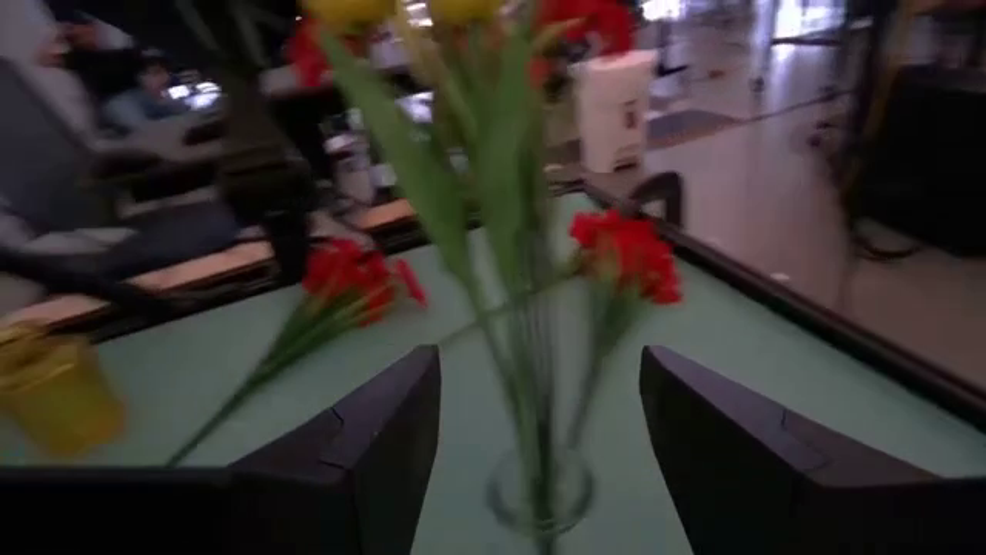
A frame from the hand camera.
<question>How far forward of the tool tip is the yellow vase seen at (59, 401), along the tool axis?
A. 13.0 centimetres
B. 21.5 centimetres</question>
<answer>B. 21.5 centimetres</answer>
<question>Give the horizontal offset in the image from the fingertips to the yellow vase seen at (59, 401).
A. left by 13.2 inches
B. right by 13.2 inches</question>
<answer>A. left by 13.2 inches</answer>
